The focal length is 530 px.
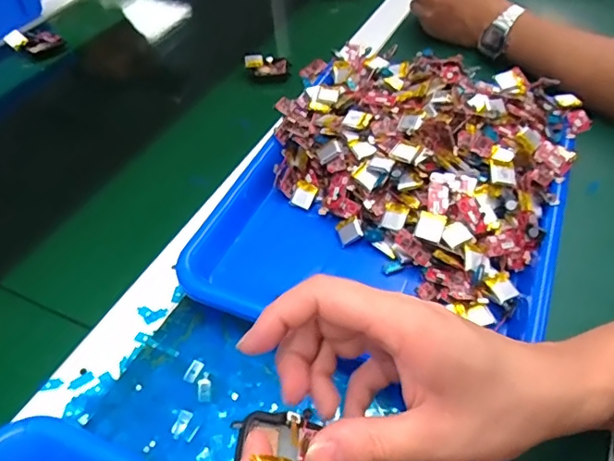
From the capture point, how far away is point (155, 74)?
1.330 meters

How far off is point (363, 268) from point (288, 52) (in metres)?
1.024

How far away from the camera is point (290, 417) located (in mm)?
228

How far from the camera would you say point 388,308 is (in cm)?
22.8

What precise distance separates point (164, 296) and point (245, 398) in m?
0.103

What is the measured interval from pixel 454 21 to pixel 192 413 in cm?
49.8

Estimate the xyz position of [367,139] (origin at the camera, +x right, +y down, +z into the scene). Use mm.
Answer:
(50, -75, 433)

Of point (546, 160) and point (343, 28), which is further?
point (343, 28)

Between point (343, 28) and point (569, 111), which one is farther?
point (343, 28)

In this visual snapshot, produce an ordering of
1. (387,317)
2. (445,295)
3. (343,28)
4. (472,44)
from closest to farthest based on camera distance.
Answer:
(387,317)
(445,295)
(472,44)
(343,28)

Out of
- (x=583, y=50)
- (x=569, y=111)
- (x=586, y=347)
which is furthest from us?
(x=583, y=50)

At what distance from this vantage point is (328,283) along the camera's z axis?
0.777ft

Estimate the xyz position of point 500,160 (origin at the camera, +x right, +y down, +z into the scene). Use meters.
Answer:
(0.154, -0.056, 0.416)

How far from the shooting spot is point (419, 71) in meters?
0.496

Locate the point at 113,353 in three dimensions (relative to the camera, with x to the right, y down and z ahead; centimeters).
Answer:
(-13.2, 8.3, 36.4)

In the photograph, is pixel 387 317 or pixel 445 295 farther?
pixel 445 295

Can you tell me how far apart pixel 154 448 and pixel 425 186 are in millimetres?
261

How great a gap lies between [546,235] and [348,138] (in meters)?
0.173

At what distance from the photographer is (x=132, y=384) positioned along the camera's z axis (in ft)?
1.144

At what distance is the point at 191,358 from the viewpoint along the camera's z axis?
0.361 m

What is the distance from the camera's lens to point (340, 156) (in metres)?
0.430

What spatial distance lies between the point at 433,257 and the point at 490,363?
0.558 ft

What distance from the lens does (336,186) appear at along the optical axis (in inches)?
16.65
